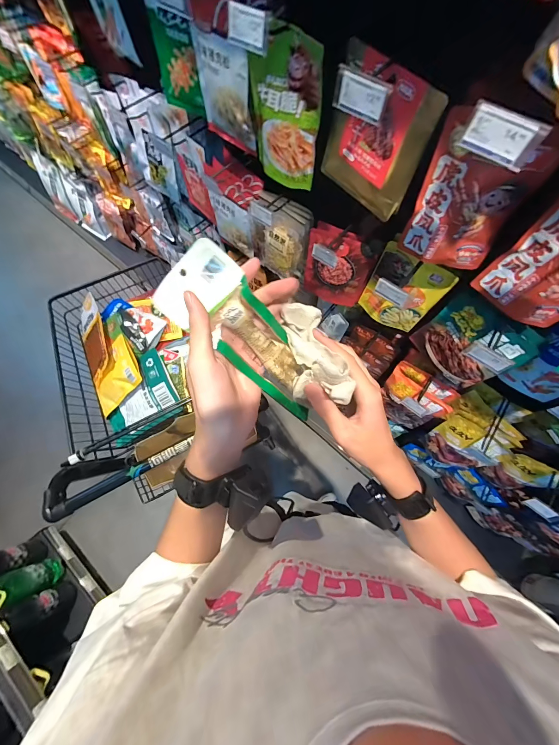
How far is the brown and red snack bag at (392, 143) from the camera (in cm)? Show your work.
Endpoints: (400, 65), (343, 190)
True span ≈ 24.3 cm
Apparent span = √((400 - 343)² + (190 - 65)²) = 137 px
Focal length ≈ 290 px
Distance = focal length × true span / apparent span = 290 × 24.3 / 137 = 51.4 cm
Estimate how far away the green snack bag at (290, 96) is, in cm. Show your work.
Endpoints: (287, 23), (281, 184)
True span ≈ 32.9 cm
Apparent span = √((287 - 281)² + (184 - 23)²) = 161 px
Distance = focal length × true span / apparent span = 290 × 32.9 / 161 = 59.3 cm
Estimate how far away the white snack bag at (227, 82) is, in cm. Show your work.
Endpoints: (192, 25), (256, 155)
True span ≈ 32.3 cm
Apparent span = √((256 - 192)² + (155 - 25)²) = 145 px
Distance = focal length × true span / apparent span = 290 × 32.3 / 145 = 64.6 cm
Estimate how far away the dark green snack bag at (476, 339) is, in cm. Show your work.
Endpoints: (457, 389), (526, 326)
True span ≈ 23.2 cm
Apparent span = √((526 - 457)² + (389 - 326)²) = 93 px
Distance = focal length × true span / apparent span = 290 × 23.2 / 93 = 72.3 cm
